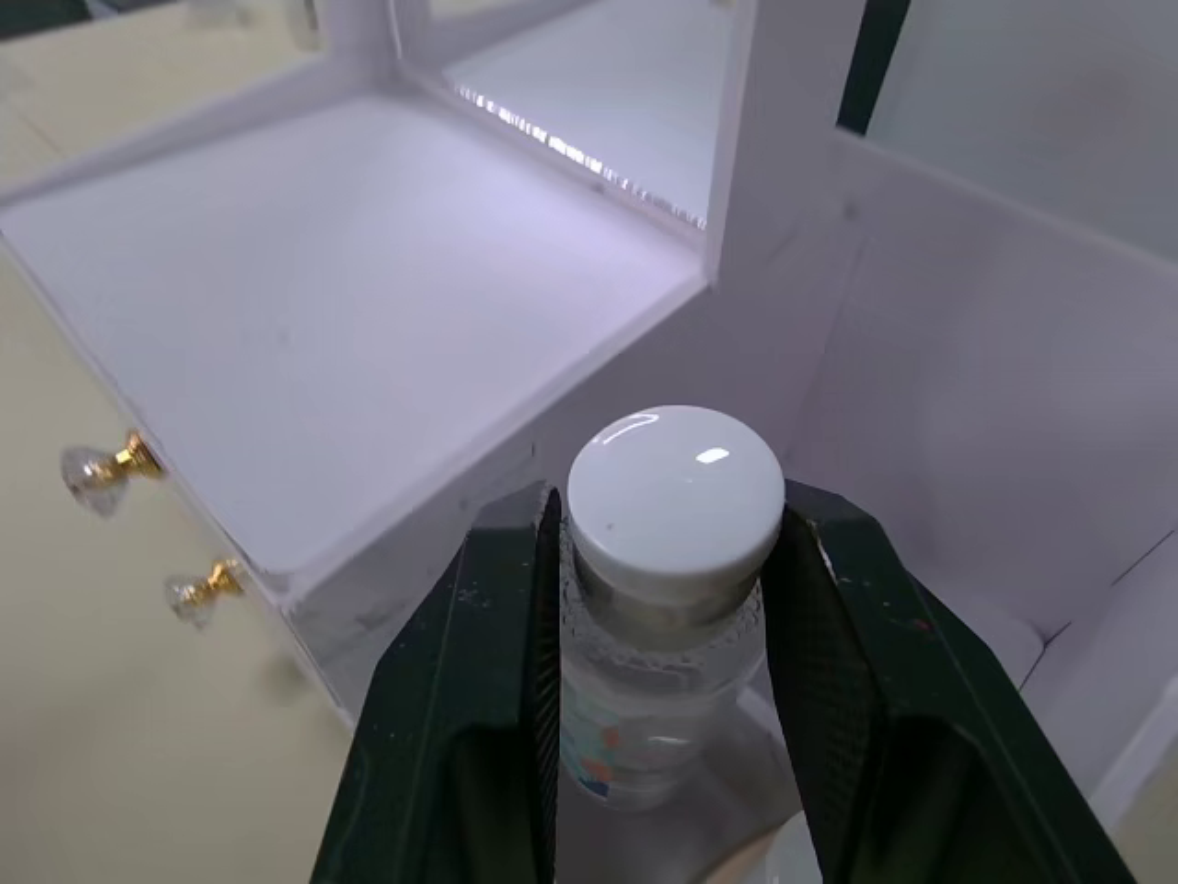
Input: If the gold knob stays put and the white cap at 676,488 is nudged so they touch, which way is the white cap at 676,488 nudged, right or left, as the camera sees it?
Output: Left.
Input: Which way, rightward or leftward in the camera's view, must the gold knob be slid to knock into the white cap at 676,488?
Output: Rightward.
